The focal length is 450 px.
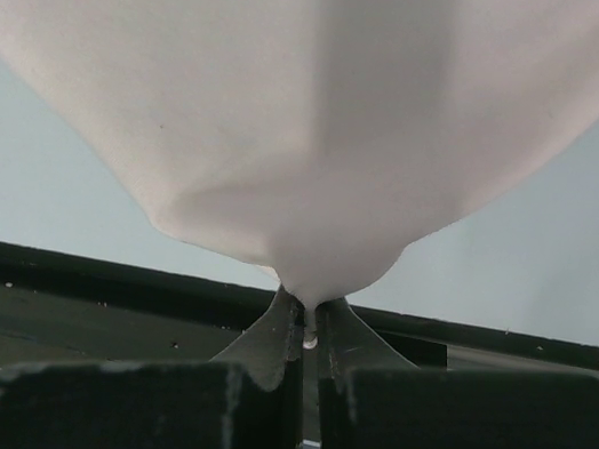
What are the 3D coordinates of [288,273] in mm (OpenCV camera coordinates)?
(-3, 14, 127)

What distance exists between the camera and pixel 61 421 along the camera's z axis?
32 millimetres

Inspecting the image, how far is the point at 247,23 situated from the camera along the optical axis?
14.3 cm

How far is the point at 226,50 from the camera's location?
14.7 cm

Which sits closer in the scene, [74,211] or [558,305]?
[558,305]

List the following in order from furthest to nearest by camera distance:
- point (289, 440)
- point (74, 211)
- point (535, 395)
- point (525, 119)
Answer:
point (74, 211) → point (525, 119) → point (289, 440) → point (535, 395)

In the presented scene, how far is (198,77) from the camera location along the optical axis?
0.492 feet

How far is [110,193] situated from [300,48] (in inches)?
6.18

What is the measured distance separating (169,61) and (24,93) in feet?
0.390

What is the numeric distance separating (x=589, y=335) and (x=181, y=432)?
0.259 m

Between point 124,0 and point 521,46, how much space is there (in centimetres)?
12.7

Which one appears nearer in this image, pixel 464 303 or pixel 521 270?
pixel 521 270

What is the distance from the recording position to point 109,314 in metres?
0.320

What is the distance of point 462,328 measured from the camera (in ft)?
0.820

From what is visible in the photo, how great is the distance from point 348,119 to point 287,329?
7.9cm

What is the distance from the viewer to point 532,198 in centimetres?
19.1

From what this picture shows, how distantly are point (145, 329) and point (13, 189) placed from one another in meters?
0.124

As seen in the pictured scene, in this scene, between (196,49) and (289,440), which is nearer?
(289,440)

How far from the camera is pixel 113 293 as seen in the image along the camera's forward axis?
1.004 feet

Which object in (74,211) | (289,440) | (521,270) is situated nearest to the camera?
(289,440)

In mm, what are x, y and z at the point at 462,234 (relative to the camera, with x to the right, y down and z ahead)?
(78, 5, 212)

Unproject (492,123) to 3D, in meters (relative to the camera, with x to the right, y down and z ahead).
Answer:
(0.063, -0.033, 0.145)

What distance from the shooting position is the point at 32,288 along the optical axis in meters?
0.325
